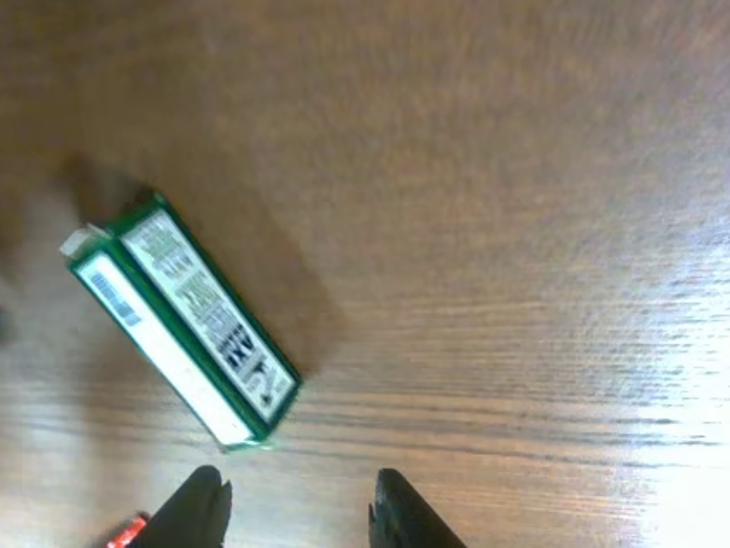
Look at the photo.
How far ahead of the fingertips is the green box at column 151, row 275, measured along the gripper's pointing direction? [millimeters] 106mm forward.
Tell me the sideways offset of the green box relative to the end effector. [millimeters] 50mm to the left to line up with the green box.
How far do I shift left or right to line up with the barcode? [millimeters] Looks like 65mm to the left.
